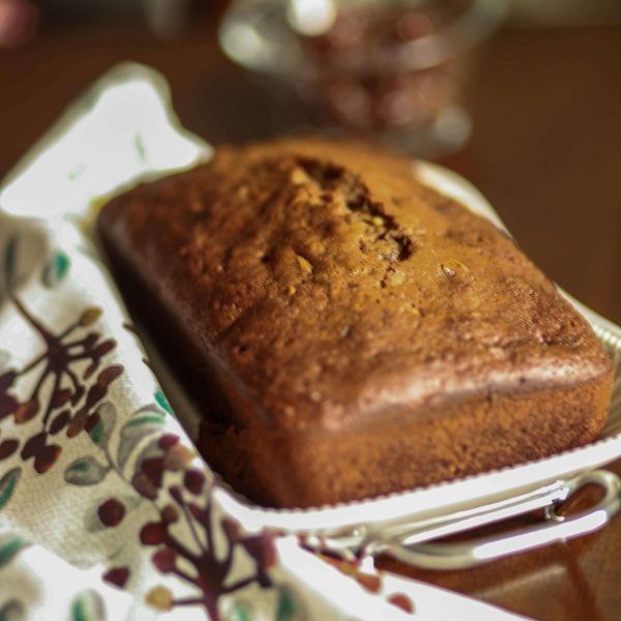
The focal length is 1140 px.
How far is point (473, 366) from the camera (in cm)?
34.2
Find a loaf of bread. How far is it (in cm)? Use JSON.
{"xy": [351, 325], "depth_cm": 34.9}
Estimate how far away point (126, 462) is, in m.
0.34
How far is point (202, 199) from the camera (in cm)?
42.1
